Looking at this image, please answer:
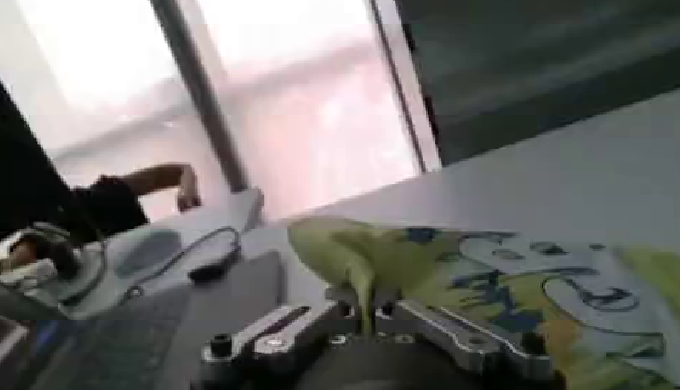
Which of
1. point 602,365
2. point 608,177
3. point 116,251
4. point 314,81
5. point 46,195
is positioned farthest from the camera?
point 314,81

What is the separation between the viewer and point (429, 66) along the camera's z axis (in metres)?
1.469

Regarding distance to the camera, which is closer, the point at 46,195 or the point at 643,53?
the point at 46,195

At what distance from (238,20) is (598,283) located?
1579 mm

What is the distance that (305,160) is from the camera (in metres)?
1.815

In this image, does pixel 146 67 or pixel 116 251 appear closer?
pixel 116 251

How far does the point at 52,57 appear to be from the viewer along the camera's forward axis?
171.2 centimetres

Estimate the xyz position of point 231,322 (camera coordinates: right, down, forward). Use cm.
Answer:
(-9.8, 11.5, 42.7)

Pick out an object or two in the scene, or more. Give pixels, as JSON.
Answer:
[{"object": "shirt", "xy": [546, 309]}]

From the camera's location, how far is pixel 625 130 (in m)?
0.550

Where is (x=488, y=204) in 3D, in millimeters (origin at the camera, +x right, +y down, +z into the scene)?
(155, 9, 496)

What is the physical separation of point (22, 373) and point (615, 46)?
133.4 cm

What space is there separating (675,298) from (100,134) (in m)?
1.935

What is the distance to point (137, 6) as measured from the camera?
1.641m

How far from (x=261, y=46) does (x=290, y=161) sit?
0.441 meters

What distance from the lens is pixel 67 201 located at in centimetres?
86.1

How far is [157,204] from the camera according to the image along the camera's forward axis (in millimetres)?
1879

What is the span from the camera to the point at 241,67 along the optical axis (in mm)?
1696
